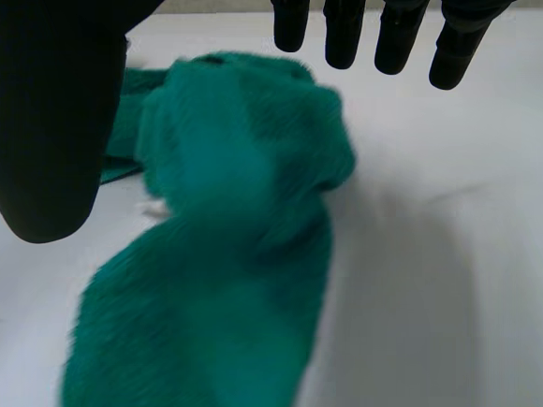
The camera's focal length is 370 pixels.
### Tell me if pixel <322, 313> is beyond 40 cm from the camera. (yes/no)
No

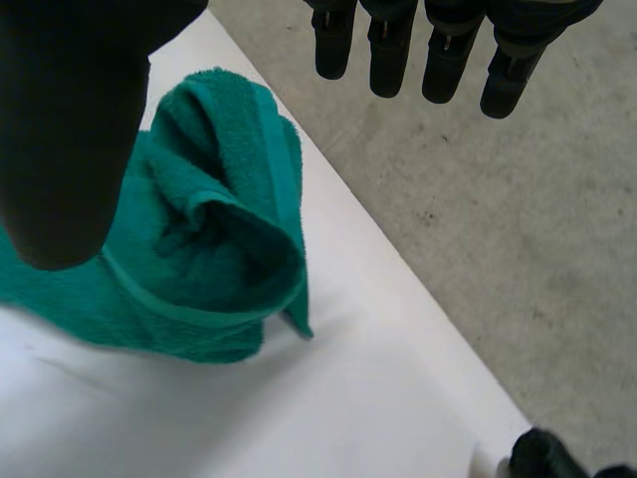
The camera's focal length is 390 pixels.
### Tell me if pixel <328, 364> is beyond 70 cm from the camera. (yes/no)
No

